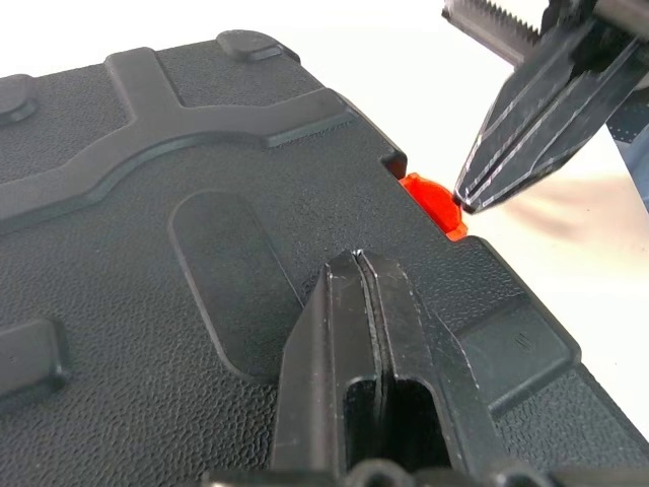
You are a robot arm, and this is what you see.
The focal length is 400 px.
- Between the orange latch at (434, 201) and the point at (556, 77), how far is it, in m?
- Around 0.051 metres, point to point.
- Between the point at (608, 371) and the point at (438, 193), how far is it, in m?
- Around 0.090 metres, point to point.
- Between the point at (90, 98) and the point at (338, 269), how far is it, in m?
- Around 0.114 metres, point to point.
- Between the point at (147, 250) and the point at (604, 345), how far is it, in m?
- Around 0.160 metres, point to point.
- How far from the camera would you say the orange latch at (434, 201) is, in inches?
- 4.8 inches, roughly.
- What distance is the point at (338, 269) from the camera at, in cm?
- 8.2 centimetres or so.
